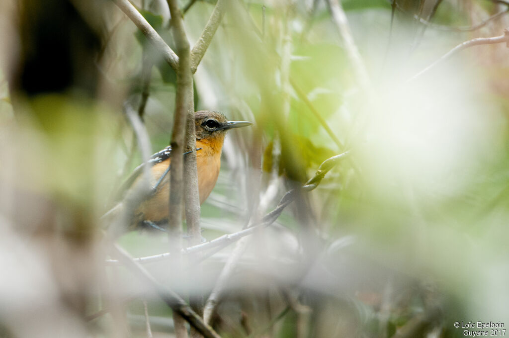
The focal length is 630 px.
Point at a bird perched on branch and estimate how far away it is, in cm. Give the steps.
Location: (162, 164)
Edge pixels: (130, 226), (229, 121)
Size in pixels = √((229 − 130)² + (226 − 121)²) = 144 px
True size ≈ 8.8 cm
Distance from the camera = focal length × true size / size in pixels = 630 × 8.8 / 144 = 38.5 cm
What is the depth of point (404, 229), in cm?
32.8
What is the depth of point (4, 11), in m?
0.316
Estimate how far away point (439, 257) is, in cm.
30.7
